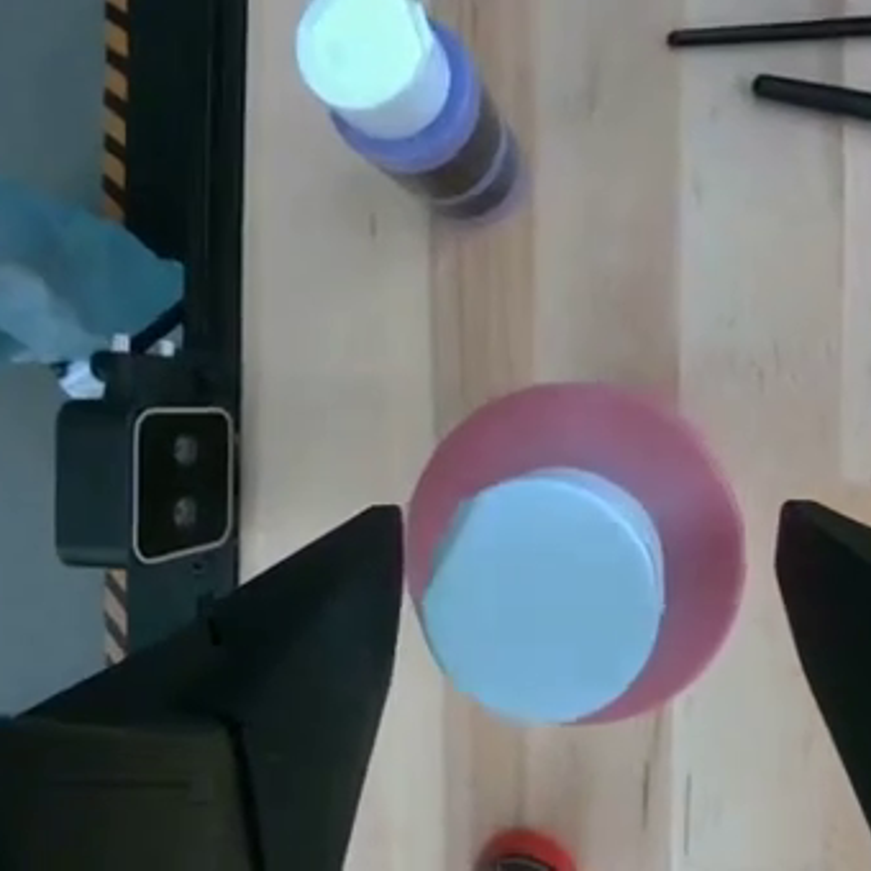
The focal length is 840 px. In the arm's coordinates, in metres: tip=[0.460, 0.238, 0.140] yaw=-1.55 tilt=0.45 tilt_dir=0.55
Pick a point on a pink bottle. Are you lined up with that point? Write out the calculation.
Pink bottle: pixel (575, 559)
Spot straight below the gripper: (611, 549)
Gap right in the picture ~ -0.001 m
Gap up in the picture ~ 0.002 m
Picture right, in the arm's axes = (cos(yaw), sin(yaw)) = (cos(-1.55), sin(-1.55)) = (0.021, -1.000)
Picture up, in the arm's axes = (-sin(yaw), cos(yaw)) = (1.000, 0.021)
Move = gap right * picture right + gap up * picture up = -0.001 * (0.021, -1.000) + 0.002 * (1.000, 0.021) = (0.002, 0.001) m
Goal = tip + move = (0.460, 0.238) + (0.002, 0.001) = (0.462, 0.239) m
Length of the move = sqrt(0.002**2 + 0.001**2) = 0.002 m
Lined up (within 0.02 m)? 0.002 < 0.02, so yes
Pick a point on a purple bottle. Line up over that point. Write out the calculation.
Purple bottle: pixel (395, 90)
Spot straight below the gripper: (611, 549)
Gap right in the picture ~ -0.048 m
Gap up in the picture ~ 0.081 m
Picture right, in the arm's axes = (cos(yaw), sin(yaw)) = (cos(-1.55), sin(-1.55)) = (0.021, -1.000)
Picture up, in the arm's axes = (-sin(yaw), cos(yaw)) = (1.000, 0.021)
Move = gap right * picture right + gap up * picture up = -0.048 * (0.021, -1.000) + 0.081 * (1.000, 0.021) = (0.080, 0.050) m
Goal = tip + move = (0.460, 0.238) + (0.080, 0.050) = (0.540, 0.288) m
Length of the move = sqrt(0.080**2 + 0.050**2) = 0.094 m
Lined up before moving (within 0.02 m)? 0.094 >= 0.02, so no
